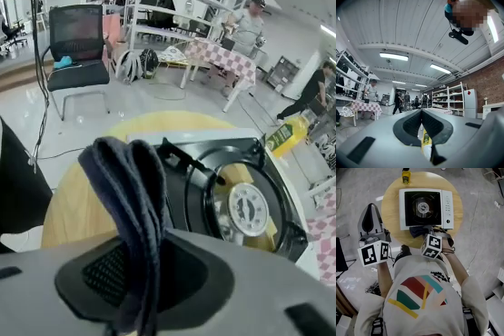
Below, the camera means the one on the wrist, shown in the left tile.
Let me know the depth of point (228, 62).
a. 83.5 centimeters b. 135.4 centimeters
b.
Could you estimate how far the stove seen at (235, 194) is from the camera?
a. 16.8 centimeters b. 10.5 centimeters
a.
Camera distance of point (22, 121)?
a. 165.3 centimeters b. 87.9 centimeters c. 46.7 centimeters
b.
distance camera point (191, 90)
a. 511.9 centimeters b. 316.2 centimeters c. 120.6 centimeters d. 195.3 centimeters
d.
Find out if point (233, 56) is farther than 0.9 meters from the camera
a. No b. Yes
b.
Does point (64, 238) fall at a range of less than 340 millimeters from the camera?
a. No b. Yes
b.
